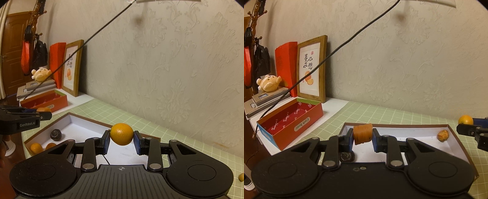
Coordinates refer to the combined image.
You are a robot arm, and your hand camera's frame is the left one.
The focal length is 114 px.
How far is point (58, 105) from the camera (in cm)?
49.4
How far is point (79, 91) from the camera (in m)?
0.795
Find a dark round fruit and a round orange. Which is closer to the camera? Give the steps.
Dark round fruit: at (55, 134), depth ≈ 30.8 cm
Round orange: at (121, 134), depth ≈ 13.4 cm
Comparison: 13.4 < 30.8
Closer to the camera: round orange
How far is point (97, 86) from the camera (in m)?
0.639
